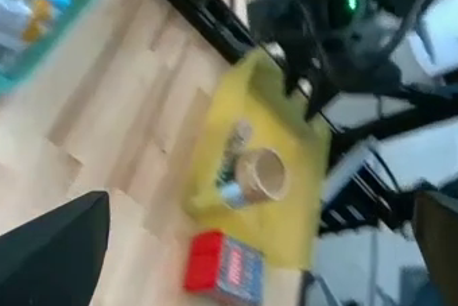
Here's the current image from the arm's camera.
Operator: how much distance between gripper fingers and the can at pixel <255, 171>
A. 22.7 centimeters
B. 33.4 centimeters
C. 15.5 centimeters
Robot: B
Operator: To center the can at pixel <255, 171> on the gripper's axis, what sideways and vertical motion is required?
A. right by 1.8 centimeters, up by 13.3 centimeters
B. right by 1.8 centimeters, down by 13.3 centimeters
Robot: B
